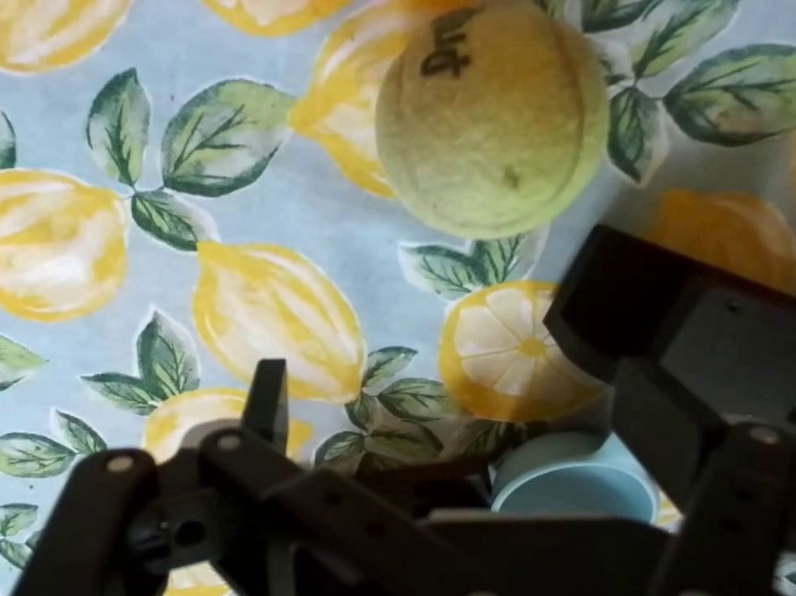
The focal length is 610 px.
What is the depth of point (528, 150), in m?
0.156
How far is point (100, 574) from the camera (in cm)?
8.2
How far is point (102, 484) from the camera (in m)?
0.101
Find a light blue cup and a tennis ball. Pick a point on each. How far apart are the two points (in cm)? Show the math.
Light blue cup: at (571, 475), depth: about 27.9 cm
Tennis ball: at (493, 115), depth: about 15.3 cm
Gap in the image plane: about 14.3 cm
Depth gap = 27.9 - 15.3 = 12.6 cm
Total distance = sqrt(gap in the image plane^2 + depth gap^2) = sqrt(14.3^2 + 12.6^2) = 19.1 cm
